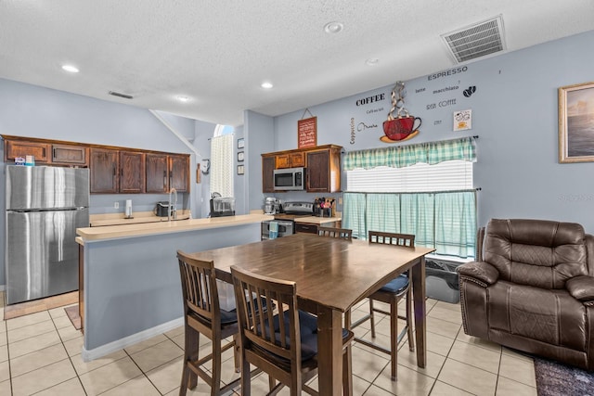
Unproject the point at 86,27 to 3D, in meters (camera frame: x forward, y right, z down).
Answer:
(2.66, -2.05, -1.66)

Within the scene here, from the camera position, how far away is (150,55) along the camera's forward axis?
3209 mm

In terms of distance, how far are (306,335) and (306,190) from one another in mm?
3631

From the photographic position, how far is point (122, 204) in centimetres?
503

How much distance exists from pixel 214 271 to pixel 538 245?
310 centimetres

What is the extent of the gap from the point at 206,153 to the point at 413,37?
6.17 metres

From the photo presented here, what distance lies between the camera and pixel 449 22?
2.64 meters

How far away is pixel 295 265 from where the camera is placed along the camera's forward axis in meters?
1.81

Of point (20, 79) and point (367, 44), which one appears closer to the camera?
point (367, 44)

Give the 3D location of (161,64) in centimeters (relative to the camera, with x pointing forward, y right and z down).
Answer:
(344, -171, -168)

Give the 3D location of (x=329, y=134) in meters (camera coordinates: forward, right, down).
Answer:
(5.01, 0.60, -1.16)

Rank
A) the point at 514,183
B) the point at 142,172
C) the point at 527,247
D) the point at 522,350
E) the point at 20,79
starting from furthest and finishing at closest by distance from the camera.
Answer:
the point at 142,172, the point at 20,79, the point at 514,183, the point at 527,247, the point at 522,350

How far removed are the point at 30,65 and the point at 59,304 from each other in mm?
3054

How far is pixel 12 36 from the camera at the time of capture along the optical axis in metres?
2.80

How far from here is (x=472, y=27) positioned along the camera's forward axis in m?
2.73

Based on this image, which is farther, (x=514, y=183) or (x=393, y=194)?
(x=393, y=194)

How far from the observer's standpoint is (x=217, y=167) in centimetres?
741

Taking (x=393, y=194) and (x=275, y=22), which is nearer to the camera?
(x=275, y=22)

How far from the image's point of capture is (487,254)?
2.84m

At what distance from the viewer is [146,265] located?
2.55 m

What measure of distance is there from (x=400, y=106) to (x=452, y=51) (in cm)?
104

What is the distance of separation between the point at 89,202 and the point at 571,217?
6.46 metres

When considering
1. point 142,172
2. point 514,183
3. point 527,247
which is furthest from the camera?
point 142,172
